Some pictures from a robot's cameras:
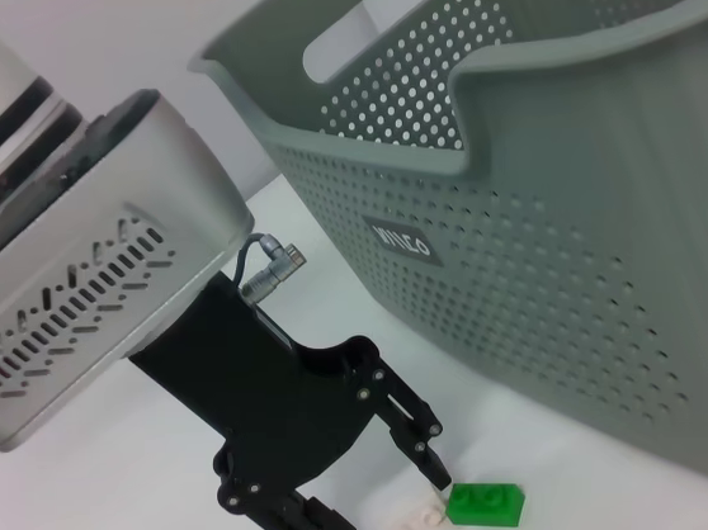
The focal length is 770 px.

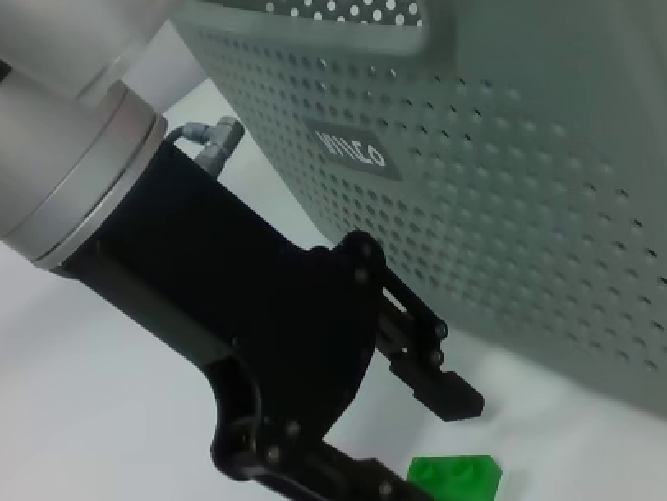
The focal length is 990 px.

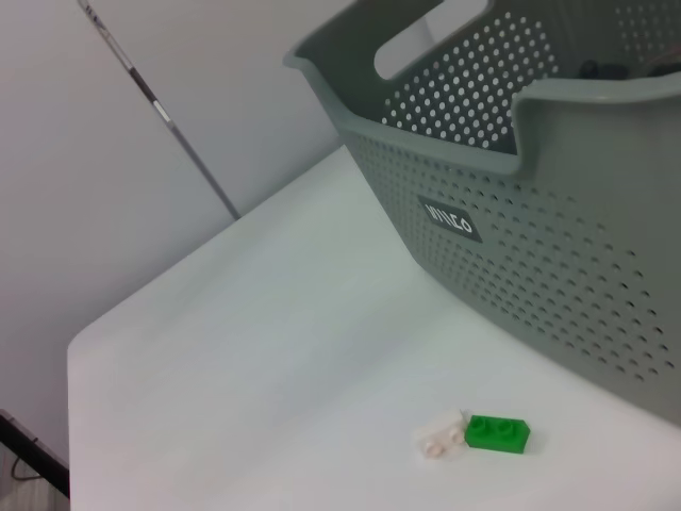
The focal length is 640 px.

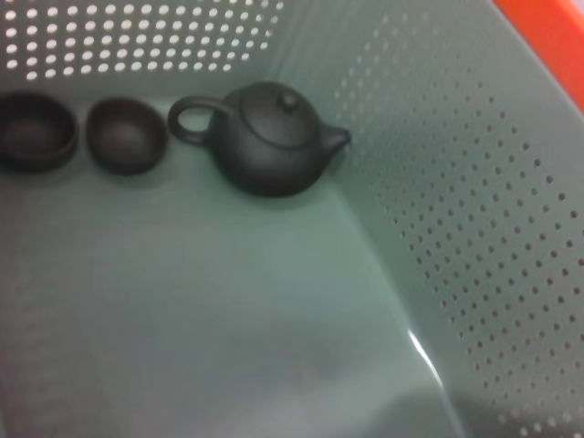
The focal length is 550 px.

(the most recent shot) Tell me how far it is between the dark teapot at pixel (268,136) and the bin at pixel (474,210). 12.7 centimetres.
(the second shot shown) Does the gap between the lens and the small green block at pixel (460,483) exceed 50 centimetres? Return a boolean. False
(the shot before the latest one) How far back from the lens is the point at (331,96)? 40.0 centimetres.
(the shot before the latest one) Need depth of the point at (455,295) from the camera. 45.5 centimetres.
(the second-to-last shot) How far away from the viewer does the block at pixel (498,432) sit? 34.6 centimetres.
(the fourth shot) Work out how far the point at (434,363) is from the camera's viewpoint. 35.3 centimetres.
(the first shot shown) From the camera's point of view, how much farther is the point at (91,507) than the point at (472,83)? 30.8 centimetres.
